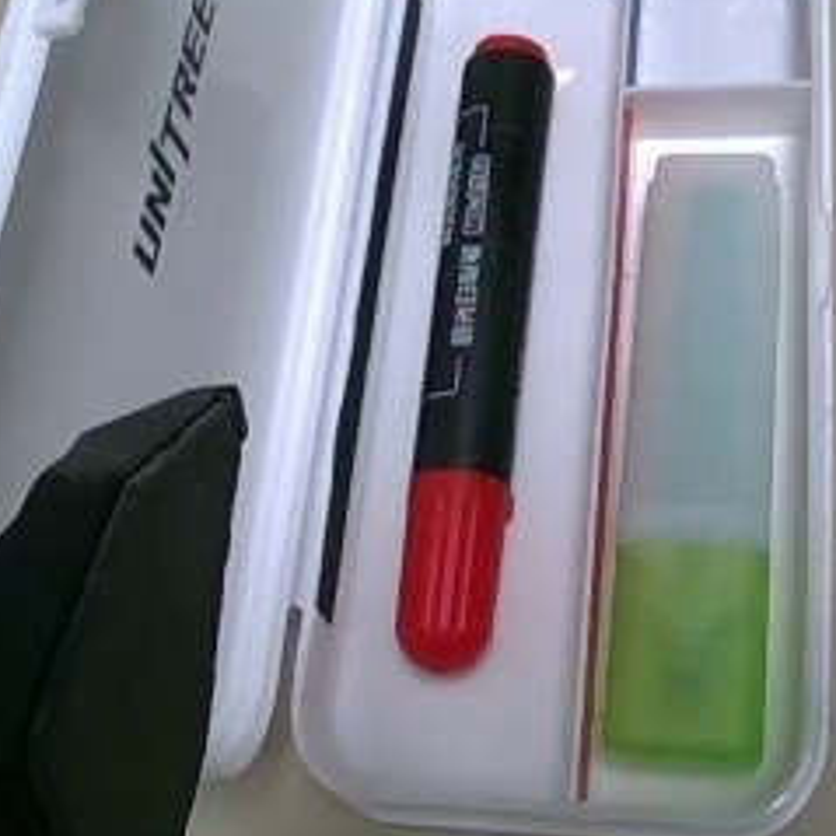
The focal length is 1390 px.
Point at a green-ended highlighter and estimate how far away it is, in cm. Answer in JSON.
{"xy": [690, 596], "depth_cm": 23.2}
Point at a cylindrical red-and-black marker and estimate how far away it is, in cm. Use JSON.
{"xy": [473, 372], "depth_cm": 24.5}
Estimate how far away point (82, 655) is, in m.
0.088
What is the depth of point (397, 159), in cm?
27.9
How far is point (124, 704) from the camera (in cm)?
9.4
